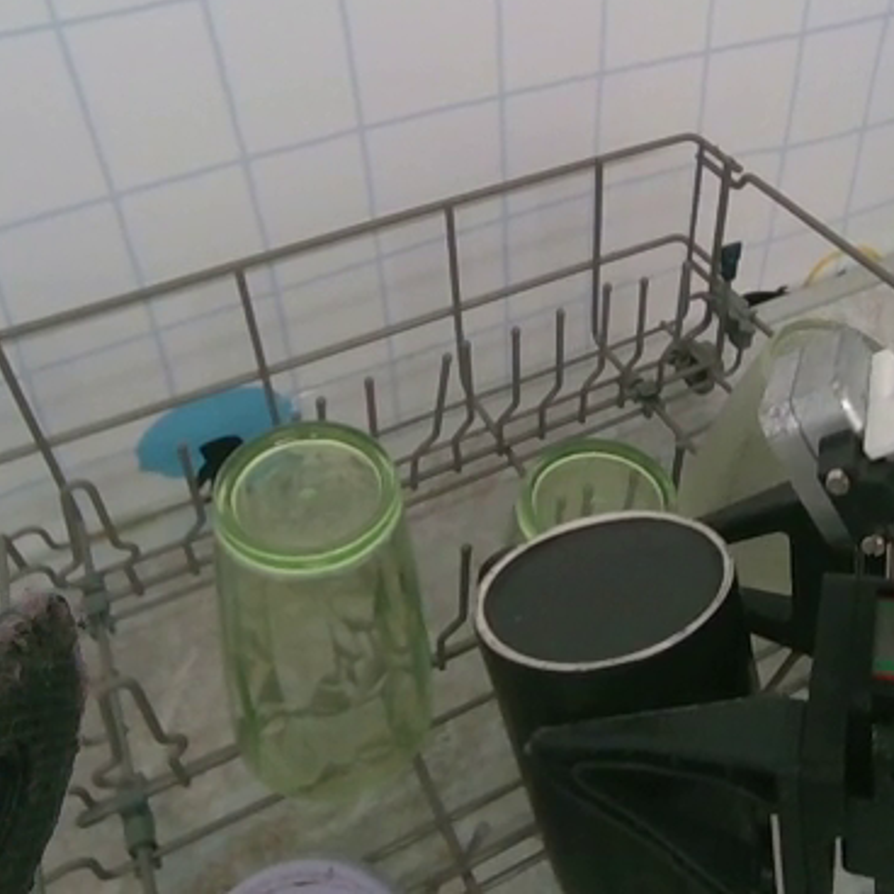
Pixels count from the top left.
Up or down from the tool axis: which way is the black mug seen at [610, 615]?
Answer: down
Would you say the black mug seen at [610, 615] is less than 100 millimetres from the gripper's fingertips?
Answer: no
